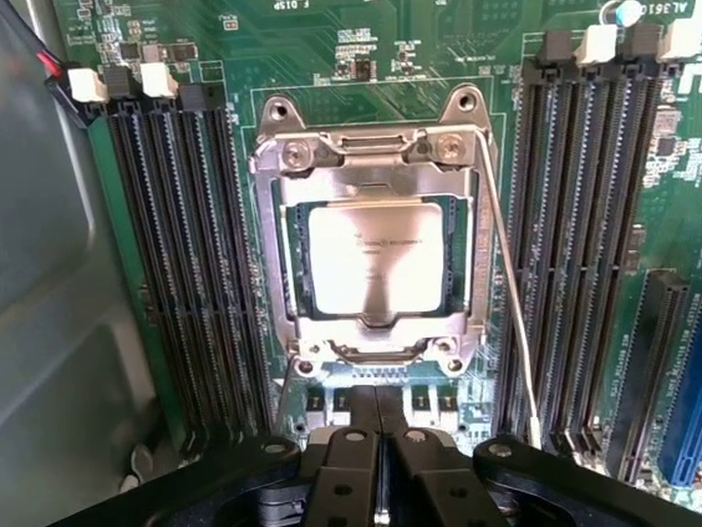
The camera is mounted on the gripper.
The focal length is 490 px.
Q1. Check whether the surface at (496, 381) lies at a greater depth than the surface at (19, 309). Yes or no?
A1. Yes.

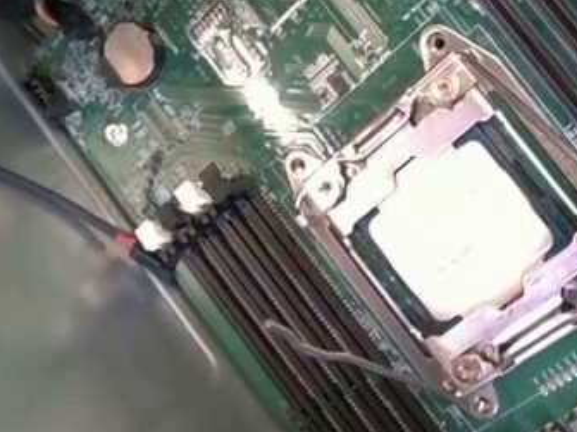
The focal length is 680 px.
Q2. Check whether the surface at (219, 64) lies at a greater depth than the cpu located at (462, 228). Yes or no?
A2. Yes.

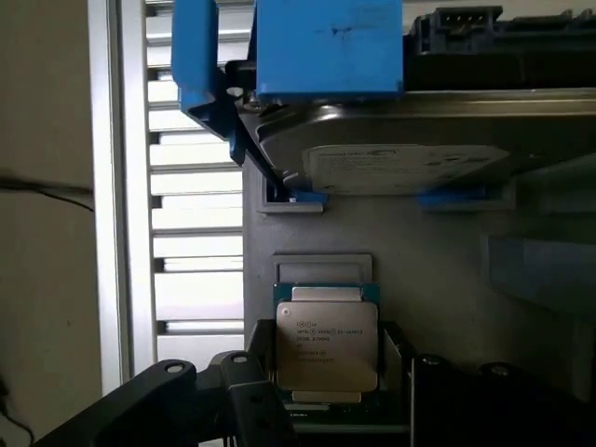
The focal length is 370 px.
Q3. Check whether the surface at (186, 250) lies at a greater depth than the cpu located at (327, 339). Yes or no?
A3. Yes.

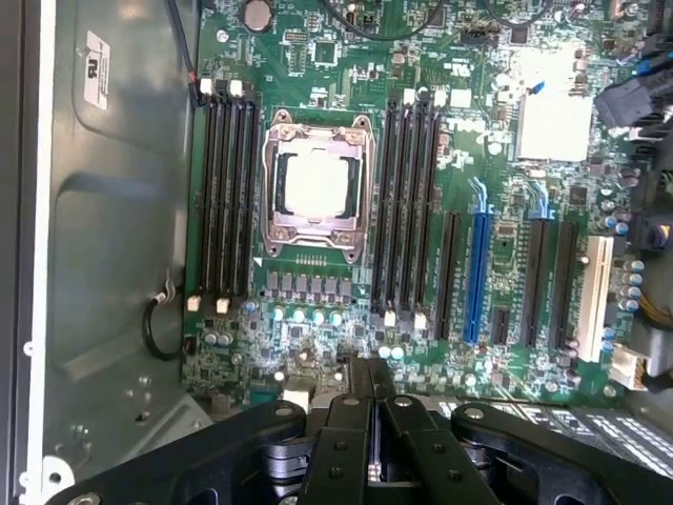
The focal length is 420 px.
Q4. Check whether the surface at (38, 307) lies at a greater depth than the surface at (317, 146). Yes or no?
A4. No.

